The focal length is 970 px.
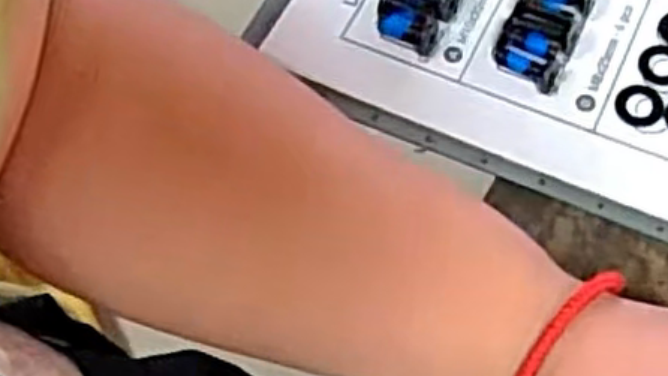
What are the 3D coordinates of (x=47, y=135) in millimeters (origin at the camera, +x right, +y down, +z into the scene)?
(-86, -17, 317)

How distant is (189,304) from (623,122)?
0.578ft

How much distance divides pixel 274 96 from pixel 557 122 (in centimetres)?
11.7

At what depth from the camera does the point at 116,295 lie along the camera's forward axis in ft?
1.150

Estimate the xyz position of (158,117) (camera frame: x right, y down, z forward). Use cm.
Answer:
(-5.4, -2.3, 32.0)

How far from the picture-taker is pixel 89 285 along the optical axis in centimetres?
35.0

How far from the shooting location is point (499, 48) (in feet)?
1.279

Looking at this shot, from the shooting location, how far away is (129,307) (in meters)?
0.351

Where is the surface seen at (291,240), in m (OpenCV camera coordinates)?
(-0.012, 0.016, 0.305)

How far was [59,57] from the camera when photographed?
0.321m

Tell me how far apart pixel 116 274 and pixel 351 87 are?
4.57 inches

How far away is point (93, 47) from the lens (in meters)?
0.326

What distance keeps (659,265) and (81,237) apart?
0.203 meters

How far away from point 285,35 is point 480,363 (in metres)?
0.173

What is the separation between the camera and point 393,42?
40.0 cm

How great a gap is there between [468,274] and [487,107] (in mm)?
104

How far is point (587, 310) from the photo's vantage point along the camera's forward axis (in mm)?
289

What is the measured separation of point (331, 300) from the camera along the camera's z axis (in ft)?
1.006
